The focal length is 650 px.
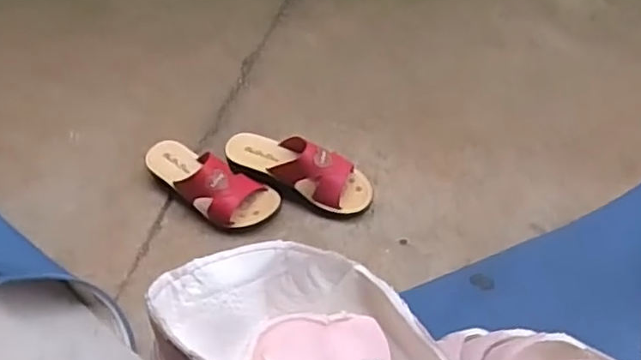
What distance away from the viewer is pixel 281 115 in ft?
3.461

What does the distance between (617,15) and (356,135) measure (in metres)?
0.541

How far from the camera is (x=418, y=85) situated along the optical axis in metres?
1.052

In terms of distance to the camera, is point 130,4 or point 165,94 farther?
point 130,4

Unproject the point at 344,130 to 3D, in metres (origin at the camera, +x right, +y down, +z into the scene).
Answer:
(0.038, -0.078, 1.023)

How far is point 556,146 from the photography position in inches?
39.07

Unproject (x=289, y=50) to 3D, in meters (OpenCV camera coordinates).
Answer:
(-0.055, -0.230, 1.140)

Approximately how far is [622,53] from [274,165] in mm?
631

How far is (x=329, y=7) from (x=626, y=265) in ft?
2.270

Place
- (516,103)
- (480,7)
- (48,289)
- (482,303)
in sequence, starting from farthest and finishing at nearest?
1. (480,7)
2. (516,103)
3. (48,289)
4. (482,303)

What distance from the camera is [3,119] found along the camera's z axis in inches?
44.34

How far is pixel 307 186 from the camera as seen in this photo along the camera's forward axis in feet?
3.042

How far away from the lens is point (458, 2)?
1165mm

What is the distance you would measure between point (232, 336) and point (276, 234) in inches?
21.59

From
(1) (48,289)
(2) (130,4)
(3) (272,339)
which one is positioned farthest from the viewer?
(2) (130,4)

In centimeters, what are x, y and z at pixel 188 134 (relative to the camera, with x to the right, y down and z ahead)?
(-21.3, -7.4, 104.0)

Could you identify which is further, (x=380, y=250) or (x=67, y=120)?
(x=67, y=120)

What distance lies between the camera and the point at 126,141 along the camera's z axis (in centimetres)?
104.3

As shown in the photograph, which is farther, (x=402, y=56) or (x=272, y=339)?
(x=402, y=56)

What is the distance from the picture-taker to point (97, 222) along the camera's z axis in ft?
3.128

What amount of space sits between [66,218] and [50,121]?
0.228 m

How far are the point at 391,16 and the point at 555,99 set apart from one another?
323 millimetres

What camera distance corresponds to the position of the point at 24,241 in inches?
35.26
